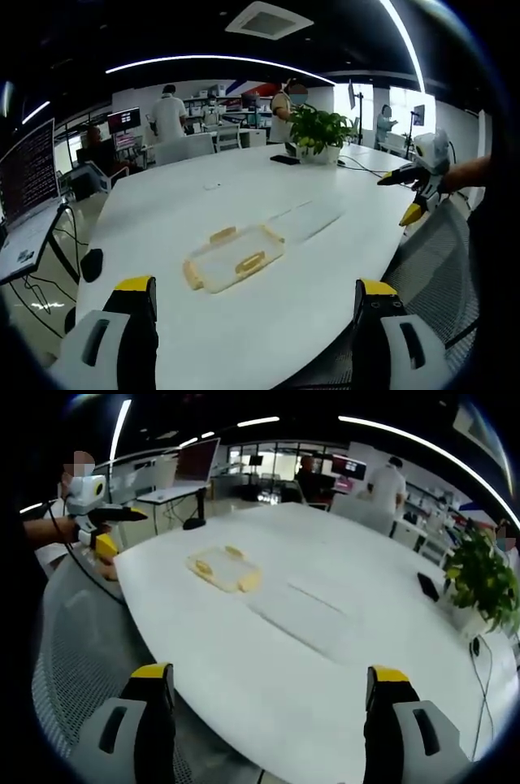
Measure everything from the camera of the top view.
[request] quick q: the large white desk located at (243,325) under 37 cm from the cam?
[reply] yes
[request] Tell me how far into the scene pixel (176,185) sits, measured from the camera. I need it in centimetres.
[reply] 66.6 cm
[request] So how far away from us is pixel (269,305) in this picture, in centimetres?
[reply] 22.3 cm
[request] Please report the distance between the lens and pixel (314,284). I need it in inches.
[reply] 10.0 in
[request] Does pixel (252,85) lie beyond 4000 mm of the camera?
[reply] yes
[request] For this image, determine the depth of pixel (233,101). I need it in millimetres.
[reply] 5340 mm
